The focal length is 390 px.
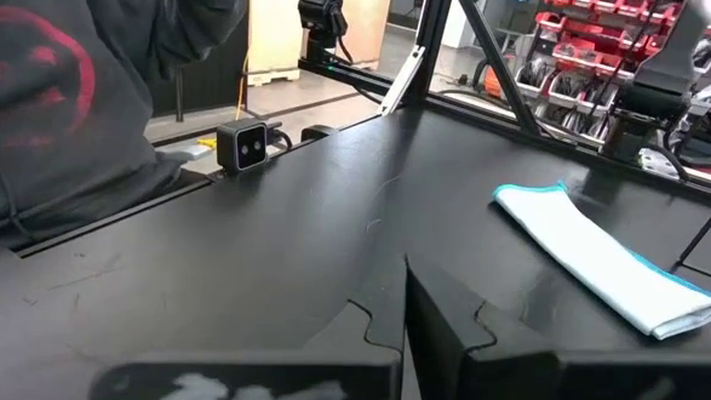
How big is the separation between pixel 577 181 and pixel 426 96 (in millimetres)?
327

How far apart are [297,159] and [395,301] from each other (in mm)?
415

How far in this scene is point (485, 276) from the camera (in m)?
0.34

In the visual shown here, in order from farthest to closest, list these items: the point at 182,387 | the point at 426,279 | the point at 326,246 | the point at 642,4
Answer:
1. the point at 642,4
2. the point at 326,246
3. the point at 426,279
4. the point at 182,387

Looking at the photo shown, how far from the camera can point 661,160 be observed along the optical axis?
2.024 feet

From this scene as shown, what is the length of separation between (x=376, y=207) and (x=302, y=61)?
598 mm

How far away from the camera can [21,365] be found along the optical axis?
8.30 inches

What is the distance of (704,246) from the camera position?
0.44 m

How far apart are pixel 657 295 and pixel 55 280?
0.46 meters

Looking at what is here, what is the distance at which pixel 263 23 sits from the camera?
300.1 centimetres

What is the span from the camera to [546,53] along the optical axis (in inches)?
84.43

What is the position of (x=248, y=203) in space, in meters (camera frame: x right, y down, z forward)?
(-0.102, 0.003, 0.378)

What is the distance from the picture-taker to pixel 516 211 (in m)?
0.42

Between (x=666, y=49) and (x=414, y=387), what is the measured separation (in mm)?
613

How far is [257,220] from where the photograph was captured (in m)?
0.35

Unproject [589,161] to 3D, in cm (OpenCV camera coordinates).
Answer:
(38.1, -6.2, 62.6)

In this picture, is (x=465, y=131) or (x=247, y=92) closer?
(x=465, y=131)

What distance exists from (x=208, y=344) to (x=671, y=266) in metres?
0.45

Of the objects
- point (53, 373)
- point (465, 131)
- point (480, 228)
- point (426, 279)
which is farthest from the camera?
point (465, 131)

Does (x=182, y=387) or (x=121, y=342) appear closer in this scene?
(x=182, y=387)

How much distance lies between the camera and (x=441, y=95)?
784 millimetres

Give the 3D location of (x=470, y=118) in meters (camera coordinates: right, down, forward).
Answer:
(0.211, -0.150, 0.715)

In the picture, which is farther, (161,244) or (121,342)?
(161,244)
